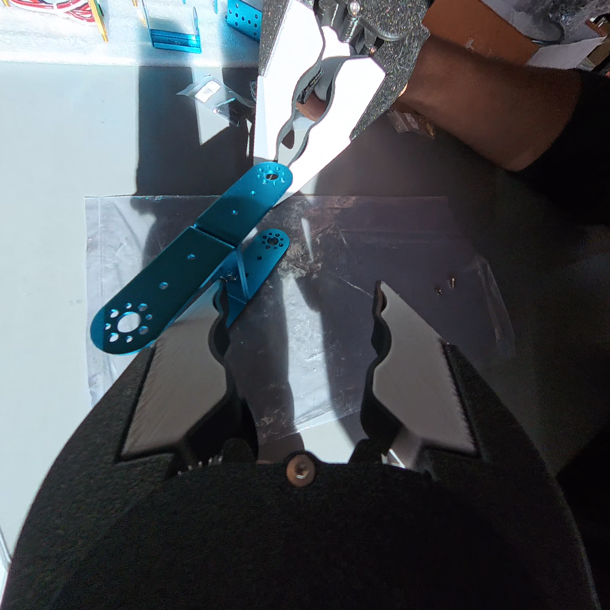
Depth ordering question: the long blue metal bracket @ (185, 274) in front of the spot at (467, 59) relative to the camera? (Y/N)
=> Y
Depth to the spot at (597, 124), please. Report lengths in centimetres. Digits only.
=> 25.2
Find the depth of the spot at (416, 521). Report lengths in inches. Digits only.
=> 1.8
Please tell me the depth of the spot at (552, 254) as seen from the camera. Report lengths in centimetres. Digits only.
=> 28.8
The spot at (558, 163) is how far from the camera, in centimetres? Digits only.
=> 28.2
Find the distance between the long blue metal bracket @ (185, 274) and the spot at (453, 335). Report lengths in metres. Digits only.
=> 0.203
